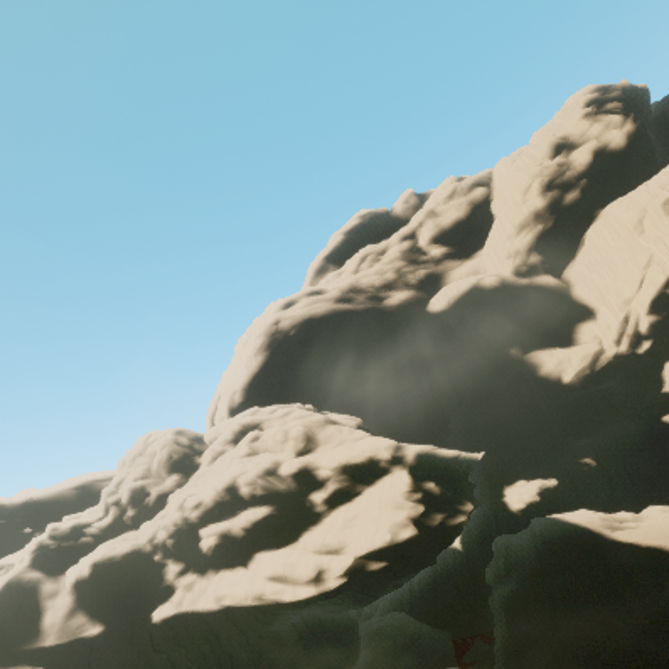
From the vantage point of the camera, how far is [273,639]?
31.8m

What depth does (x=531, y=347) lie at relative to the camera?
7463 cm

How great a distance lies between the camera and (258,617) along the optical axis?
30181 millimetres

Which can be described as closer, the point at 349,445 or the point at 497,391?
the point at 349,445

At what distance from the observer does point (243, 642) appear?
103 ft

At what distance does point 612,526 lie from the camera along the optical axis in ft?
112

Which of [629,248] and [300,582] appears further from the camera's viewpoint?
[629,248]

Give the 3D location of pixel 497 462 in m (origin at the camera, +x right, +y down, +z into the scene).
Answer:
(19.98, 15.81, 63.22)

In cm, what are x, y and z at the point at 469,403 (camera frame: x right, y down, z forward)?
(1880, 987, 7301)

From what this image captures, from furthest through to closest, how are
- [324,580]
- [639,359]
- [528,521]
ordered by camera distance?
[639,359]
[528,521]
[324,580]

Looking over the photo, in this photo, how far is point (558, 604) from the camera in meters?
31.5

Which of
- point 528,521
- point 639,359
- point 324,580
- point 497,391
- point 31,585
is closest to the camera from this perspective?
point 324,580

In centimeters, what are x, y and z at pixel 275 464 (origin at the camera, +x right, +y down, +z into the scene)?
(-410, 937, 3786)

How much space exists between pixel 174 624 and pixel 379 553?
50.9 ft

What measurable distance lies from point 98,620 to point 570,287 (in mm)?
67803

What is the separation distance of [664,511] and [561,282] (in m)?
45.2

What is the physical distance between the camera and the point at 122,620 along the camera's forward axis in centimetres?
3493

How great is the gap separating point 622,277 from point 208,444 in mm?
53303

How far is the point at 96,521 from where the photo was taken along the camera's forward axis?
45.9 m

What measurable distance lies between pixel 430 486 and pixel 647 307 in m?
44.6

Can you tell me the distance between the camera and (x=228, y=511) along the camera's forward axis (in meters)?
35.6

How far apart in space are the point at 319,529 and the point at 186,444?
2094 centimetres
